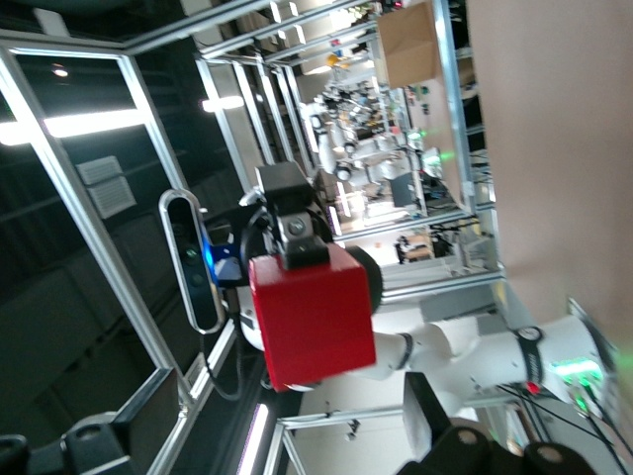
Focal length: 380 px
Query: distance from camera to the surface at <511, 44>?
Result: Approximately 90.8 centimetres
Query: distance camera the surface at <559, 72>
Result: Approximately 71.0 centimetres
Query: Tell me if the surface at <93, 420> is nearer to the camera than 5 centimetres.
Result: No
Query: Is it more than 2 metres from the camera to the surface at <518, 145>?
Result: No
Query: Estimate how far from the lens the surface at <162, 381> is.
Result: Approximately 13.6 centimetres
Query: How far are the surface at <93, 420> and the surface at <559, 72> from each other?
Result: Approximately 87.0 centimetres
